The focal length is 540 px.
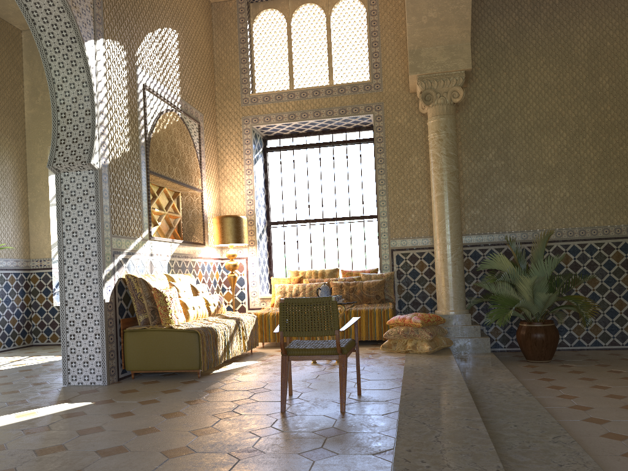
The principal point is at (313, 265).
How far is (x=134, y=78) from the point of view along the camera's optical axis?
29.6 feet

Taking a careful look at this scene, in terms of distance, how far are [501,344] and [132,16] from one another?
9.45 m

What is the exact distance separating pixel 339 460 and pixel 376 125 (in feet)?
30.3

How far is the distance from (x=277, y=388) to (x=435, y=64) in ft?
24.0

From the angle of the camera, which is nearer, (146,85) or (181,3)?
(146,85)

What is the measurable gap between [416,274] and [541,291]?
283 centimetres

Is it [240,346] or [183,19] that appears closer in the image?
[240,346]

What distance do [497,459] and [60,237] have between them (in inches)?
260

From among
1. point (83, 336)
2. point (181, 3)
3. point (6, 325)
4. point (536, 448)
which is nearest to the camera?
point (536, 448)

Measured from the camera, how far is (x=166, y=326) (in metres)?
8.08

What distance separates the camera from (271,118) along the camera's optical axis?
1252cm

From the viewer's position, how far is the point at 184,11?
1119cm

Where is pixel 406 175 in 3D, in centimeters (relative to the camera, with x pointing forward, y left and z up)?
(1194, -204, 198)

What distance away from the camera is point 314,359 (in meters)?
5.92

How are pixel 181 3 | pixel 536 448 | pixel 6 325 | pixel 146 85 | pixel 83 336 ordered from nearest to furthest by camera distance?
pixel 536 448
pixel 83 336
pixel 146 85
pixel 181 3
pixel 6 325

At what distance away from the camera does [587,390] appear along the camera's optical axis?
25.2ft

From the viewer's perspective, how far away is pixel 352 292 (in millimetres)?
11325

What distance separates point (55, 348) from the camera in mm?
12979

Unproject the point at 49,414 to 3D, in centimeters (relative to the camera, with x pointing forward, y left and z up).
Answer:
(616, 300, -169)

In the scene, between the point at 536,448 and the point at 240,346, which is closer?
the point at 536,448

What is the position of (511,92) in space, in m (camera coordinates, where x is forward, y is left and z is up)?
(11.54, -4.20, 3.69)

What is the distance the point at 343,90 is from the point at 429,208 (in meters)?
3.30

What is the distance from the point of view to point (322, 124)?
41.7ft
